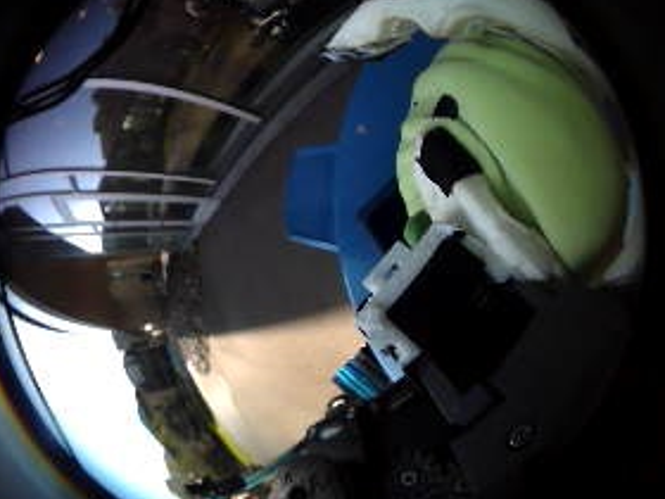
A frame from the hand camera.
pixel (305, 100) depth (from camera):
1.194 m
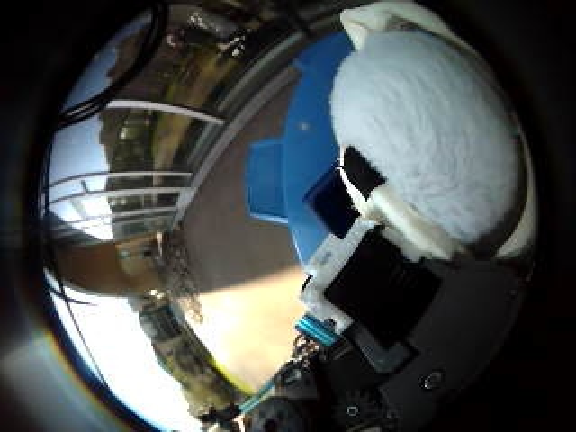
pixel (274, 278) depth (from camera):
1.472 m
